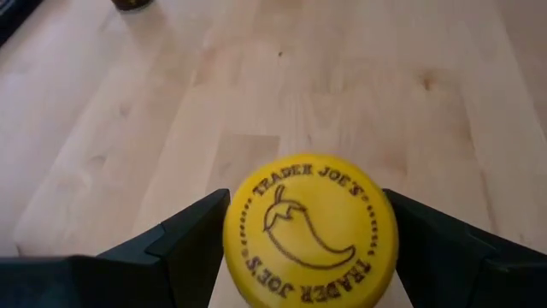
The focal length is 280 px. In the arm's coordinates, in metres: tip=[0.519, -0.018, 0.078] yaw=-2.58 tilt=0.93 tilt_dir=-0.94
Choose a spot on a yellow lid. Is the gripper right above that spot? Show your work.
Yellow lid: pixel (312, 244)
Going straight down, the gripper lands at: (301, 205)
Error right in the image ≈ 0.003 m
Error up in the image ≈ -0.024 m
Image right, in the arm's axes = (cos(yaw), sin(yaw)) = (cos(-2.58), sin(-2.58)) = (-0.846, -0.533)
Image up, in the arm's axes = (-sin(yaw), cos(yaw)) = (0.533, -0.846)
Move = error right · image right + error up · image up = 0.003 · (-0.846, -0.533) + (-0.024) · (0.533, -0.846) = (-0.015, 0.019) m
New position = tip + move = (0.519, -0.018) + (-0.015, 0.019) = (0.504, 0.001) m
Distance to move = √((-0.015)² + 0.019²) = 0.024 m
Lined up (within 0.02 m)? 0.024 ≥ 0.02, so no
